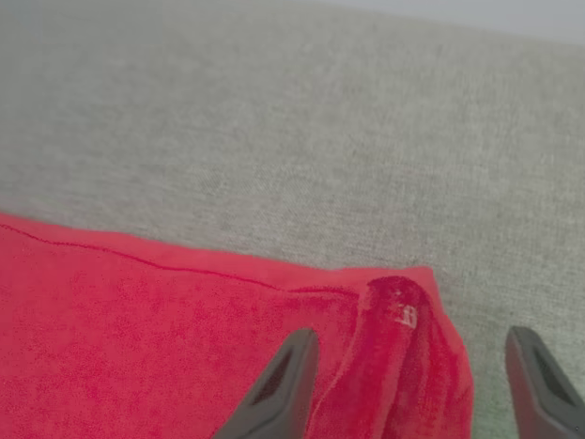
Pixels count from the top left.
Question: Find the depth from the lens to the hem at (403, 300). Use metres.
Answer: About 0.143 metres from the camera.

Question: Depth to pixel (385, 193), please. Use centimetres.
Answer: It's about 18.1 centimetres away.

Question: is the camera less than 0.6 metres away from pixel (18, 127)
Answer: yep

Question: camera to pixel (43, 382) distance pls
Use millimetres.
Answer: About 153 millimetres.

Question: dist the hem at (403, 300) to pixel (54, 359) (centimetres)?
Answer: Looks like 10.8 centimetres.

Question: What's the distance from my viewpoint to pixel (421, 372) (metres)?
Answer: It's about 0.131 metres away.

